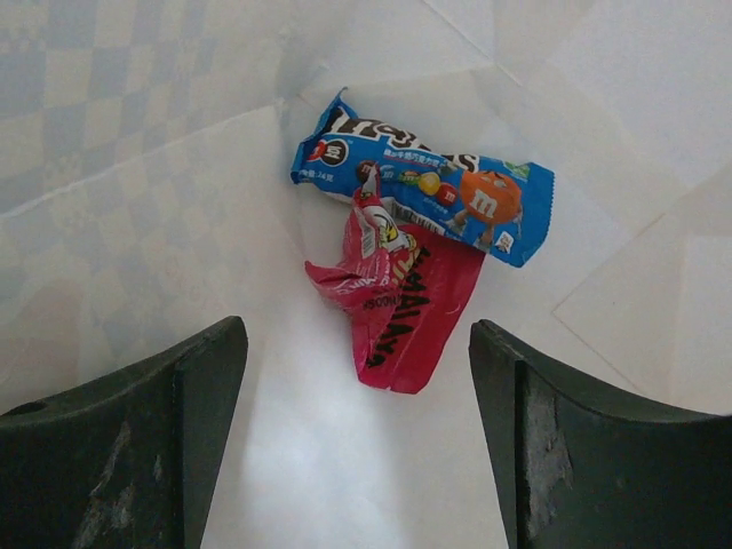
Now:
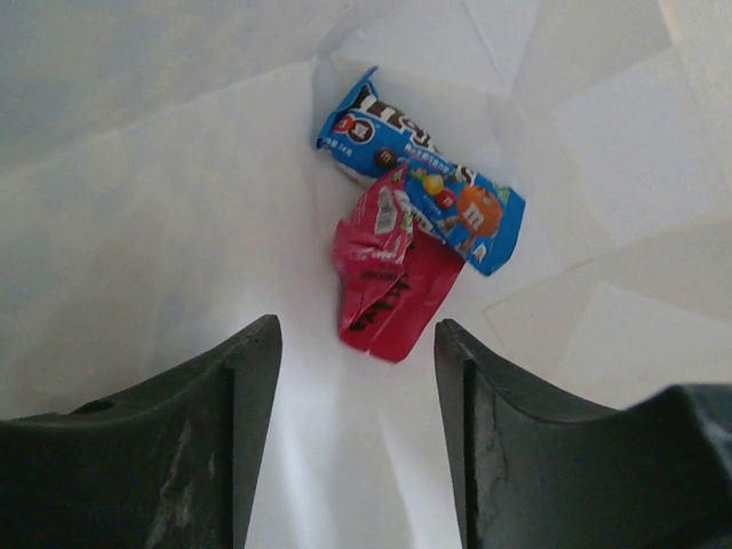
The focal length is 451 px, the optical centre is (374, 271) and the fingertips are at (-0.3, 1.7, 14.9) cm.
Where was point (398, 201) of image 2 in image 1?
[372, 217]
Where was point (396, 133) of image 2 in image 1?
[372, 142]
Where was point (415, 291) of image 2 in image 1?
[436, 302]
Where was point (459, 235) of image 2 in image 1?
[474, 229]
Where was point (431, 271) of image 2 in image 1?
[451, 276]
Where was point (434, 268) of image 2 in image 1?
[453, 272]
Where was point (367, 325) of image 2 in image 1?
[387, 356]
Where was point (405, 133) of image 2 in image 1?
[381, 139]
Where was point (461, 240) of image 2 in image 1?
[478, 234]
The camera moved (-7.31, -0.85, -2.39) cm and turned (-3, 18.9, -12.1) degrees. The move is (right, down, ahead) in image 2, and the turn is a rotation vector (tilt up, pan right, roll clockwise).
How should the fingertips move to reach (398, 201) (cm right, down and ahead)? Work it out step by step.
Match in image 1: (372, 217)
Lens distortion: small
With the camera's turn undone = (372, 217) rotated by (3, -18.9, 12.1) degrees = (233, 174)
Parallax in x = 233 - 398 = -165 px
Pixels from centre = 233 - 374 = -141 px
Depth = (focal length * move right - pixels from centre * move ahead) / parallax = (451 * (-7.31) - (-141) * (-2.39)) / (-165) = (-3296.81 - 336.99) / (-165) = -3633.8 / (-165) = 22.0 cm
Right of the camera = (x - centre x) * depth / focal length = (398 - 374) * 22.0 / 451 = 1.2 cm
Down from the camera = (y - centre y) * depth / focal length = (201 - 271) * 22.0 / 451 = -3.4 cm
From the fingertips = (right, down, depth) - fingertips = (1.2, -3.4, 22.0) - (-0.3, 1.7, 14.9) = (1.5, -5.1, 7.1) cm
Between the fingers? no
